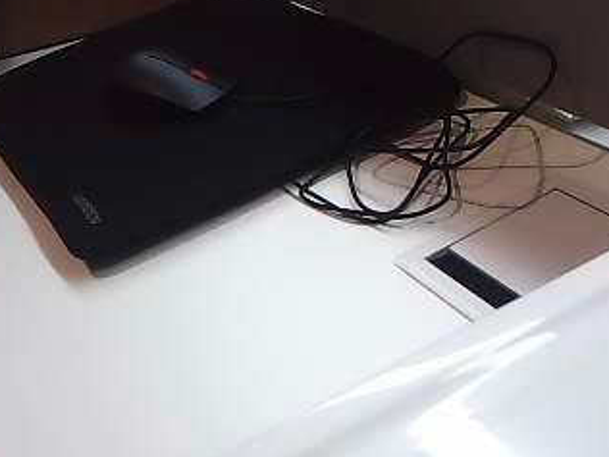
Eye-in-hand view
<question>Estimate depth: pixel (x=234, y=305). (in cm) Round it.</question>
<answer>approx. 48cm</answer>
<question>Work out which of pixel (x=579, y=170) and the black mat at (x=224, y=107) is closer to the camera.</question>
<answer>pixel (x=579, y=170)</answer>
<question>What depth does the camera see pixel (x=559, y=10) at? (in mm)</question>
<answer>approx. 492mm</answer>
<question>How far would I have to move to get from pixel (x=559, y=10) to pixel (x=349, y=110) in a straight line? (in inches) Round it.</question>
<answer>approx. 6in</answer>
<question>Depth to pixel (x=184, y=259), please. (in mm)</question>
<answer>approx. 527mm</answer>
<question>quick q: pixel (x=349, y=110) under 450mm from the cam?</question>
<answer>no</answer>
